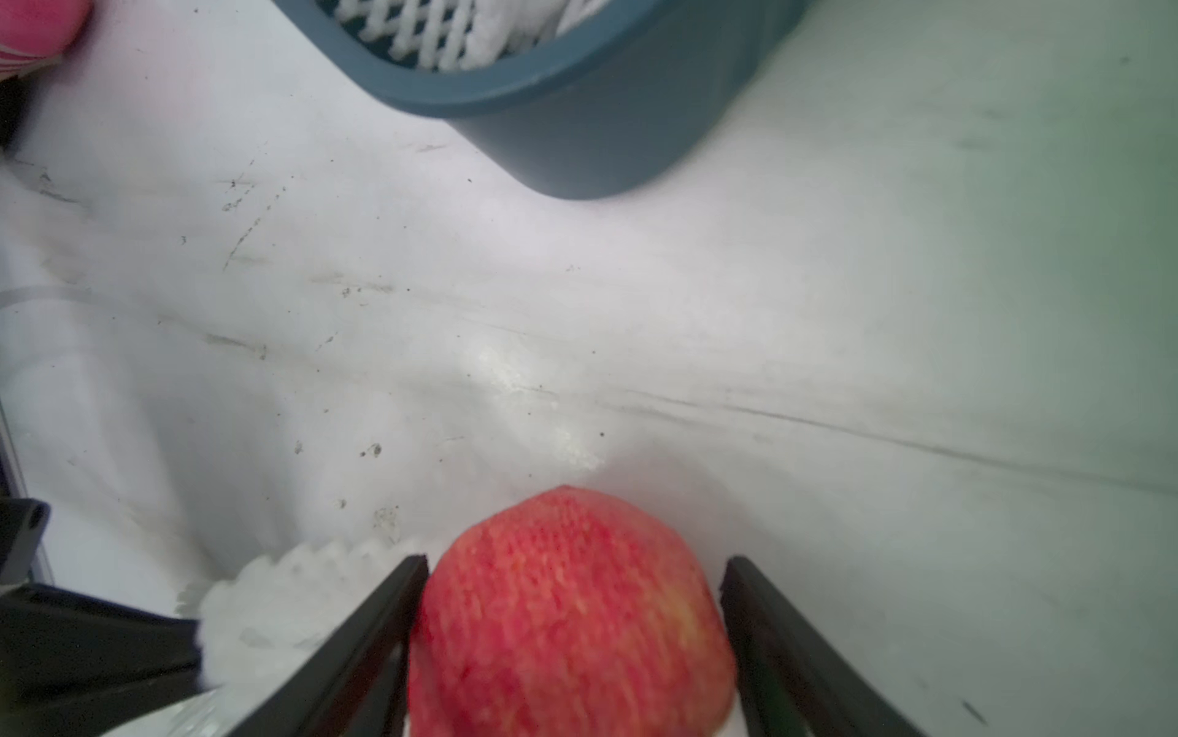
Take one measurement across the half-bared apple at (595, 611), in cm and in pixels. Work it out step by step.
Real size ≈ 5.8 cm
Edges: (418, 611), (718, 611)
Size in pixels = 718 - 418 = 300 px
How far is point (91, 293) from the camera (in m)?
0.230
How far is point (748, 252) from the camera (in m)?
0.111
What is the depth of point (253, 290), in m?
0.181
